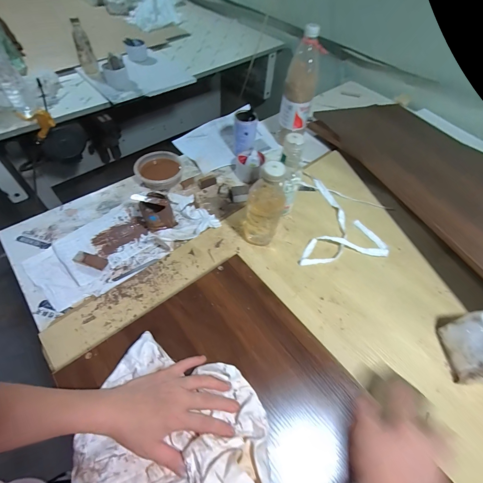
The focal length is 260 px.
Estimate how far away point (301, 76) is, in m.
0.712
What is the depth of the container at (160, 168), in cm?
72.8
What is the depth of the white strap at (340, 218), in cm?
65.8
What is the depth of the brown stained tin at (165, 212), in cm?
60.7
